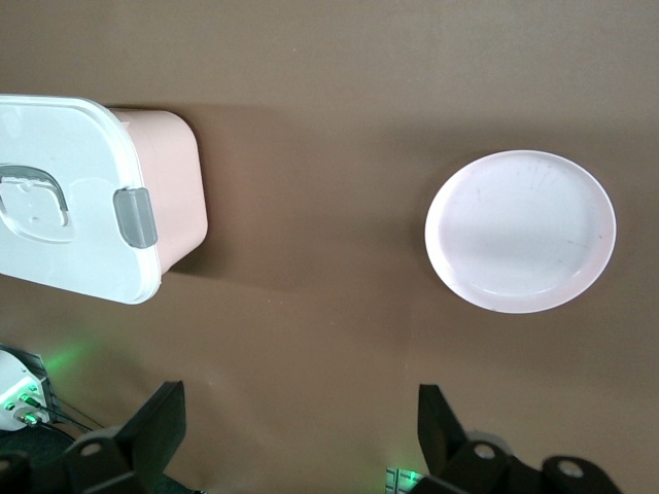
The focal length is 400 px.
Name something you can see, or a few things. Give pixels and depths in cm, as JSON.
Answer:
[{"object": "pink plate", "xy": [520, 232], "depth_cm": 43.0}, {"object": "white lidded box", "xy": [73, 206], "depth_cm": 44.6}]

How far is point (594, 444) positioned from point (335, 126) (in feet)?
1.676

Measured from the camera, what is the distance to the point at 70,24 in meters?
0.538

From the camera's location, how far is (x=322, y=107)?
1.504 ft

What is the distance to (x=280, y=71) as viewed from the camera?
460 millimetres

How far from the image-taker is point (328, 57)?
434 mm

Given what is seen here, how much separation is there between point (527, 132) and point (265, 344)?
474 mm

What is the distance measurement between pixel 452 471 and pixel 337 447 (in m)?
0.643

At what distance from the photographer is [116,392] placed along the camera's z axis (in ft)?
2.823

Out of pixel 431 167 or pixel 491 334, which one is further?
pixel 491 334

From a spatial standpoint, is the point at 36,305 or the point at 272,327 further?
the point at 36,305

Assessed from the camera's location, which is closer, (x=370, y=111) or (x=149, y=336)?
(x=370, y=111)

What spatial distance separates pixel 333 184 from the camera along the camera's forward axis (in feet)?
1.613

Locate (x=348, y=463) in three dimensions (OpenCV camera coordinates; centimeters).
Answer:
(2.8, 37.0, 68.1)

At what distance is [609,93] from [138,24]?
0.538m

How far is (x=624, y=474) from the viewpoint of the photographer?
502mm

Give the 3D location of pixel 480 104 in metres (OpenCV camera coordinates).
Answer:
(0.149, -0.146, 0.400)

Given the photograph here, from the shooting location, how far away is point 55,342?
87.4 cm
